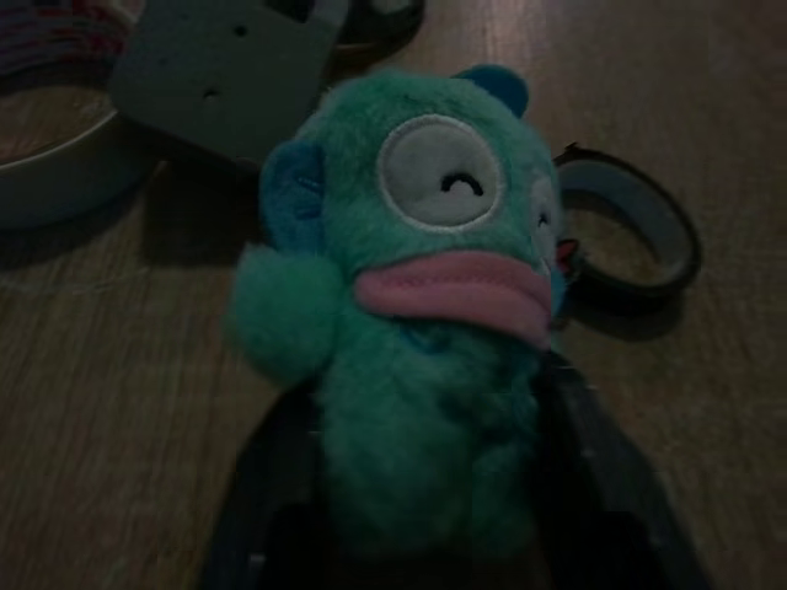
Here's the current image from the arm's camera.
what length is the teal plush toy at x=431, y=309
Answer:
approximately 8.4 cm
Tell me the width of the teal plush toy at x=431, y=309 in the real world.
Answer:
approximately 5.4 cm
